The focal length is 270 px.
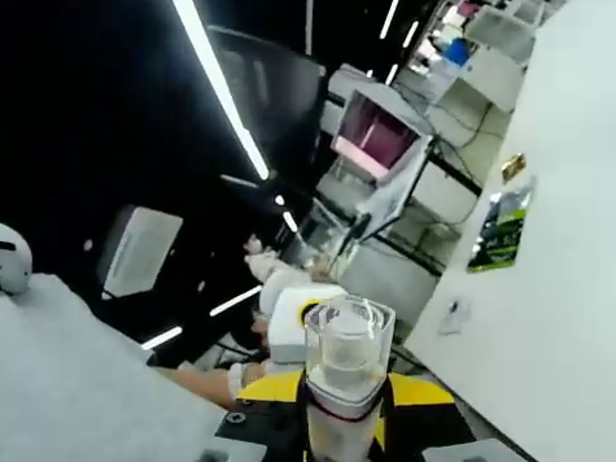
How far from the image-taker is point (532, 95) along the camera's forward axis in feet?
1.373

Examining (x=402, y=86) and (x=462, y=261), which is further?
(x=402, y=86)

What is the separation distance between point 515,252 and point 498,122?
301.8 centimetres

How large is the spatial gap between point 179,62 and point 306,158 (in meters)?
1.825

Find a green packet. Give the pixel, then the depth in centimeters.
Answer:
[499,226], 33.7 centimeters

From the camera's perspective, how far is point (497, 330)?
0.235 meters

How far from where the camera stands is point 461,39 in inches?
75.16

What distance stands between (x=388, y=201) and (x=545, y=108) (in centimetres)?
46.5

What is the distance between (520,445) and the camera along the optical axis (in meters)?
0.113

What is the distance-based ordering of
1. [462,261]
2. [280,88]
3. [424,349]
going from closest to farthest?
[424,349] < [462,261] < [280,88]

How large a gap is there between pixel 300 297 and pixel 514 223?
0.313 m

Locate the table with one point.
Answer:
(615, 314)

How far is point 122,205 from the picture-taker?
2.230m

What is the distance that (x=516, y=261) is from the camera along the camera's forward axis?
26.4 cm

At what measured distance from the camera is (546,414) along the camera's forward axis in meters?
0.111

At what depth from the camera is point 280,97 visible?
0.719 meters

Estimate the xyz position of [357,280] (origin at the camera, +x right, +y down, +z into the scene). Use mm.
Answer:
(309, 315, 1690)

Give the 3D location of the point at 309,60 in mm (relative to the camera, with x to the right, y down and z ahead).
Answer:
(-10, -373, 517)

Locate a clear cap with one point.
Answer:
(346, 338)

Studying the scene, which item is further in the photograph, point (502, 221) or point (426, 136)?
point (426, 136)
